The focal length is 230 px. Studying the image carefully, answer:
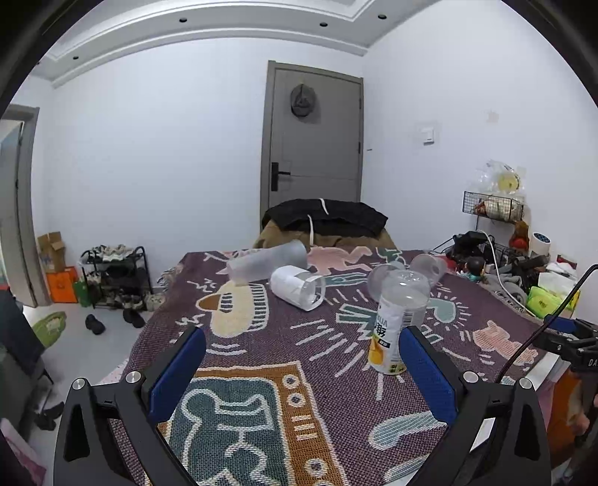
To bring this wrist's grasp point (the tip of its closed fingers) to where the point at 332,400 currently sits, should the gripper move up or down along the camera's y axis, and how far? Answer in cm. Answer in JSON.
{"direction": "down", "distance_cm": 12.6}

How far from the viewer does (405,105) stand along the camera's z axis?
1.207 meters

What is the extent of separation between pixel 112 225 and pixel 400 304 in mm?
2155

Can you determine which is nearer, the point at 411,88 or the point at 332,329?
the point at 332,329

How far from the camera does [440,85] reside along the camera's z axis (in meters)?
0.859

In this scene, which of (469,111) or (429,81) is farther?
(429,81)

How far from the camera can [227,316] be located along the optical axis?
1.262 feet

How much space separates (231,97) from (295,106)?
519 mm

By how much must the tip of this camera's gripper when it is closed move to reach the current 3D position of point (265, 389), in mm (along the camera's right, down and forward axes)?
(-42, 119, 109)

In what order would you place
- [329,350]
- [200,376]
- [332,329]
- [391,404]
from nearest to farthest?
[391,404] < [200,376] < [329,350] < [332,329]

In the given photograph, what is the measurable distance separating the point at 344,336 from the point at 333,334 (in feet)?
0.061

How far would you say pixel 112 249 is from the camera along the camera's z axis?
1388mm

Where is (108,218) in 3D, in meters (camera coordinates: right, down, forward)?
(-1.659, -0.359, 1.440)

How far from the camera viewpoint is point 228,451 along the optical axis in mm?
154

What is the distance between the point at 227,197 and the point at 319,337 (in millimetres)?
1618

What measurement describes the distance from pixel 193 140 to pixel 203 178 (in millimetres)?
336

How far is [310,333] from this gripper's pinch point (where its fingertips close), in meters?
0.241

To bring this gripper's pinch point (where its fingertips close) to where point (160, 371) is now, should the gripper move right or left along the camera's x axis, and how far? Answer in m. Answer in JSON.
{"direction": "left", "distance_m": 0.052}

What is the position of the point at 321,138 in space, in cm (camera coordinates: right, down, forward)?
(17.3, -101.6, 174.2)

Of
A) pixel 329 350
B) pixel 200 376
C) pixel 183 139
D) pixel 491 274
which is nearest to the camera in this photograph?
pixel 200 376

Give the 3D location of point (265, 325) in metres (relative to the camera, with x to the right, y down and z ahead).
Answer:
(-0.060, 0.110, 0.370)

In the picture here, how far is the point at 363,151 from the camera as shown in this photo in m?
1.845

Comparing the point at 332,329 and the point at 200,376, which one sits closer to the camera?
the point at 200,376

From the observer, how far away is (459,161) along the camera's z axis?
35.84 inches

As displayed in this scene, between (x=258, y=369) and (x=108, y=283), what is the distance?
191.4 cm

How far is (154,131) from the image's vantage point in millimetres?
1349

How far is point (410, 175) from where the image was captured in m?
1.316
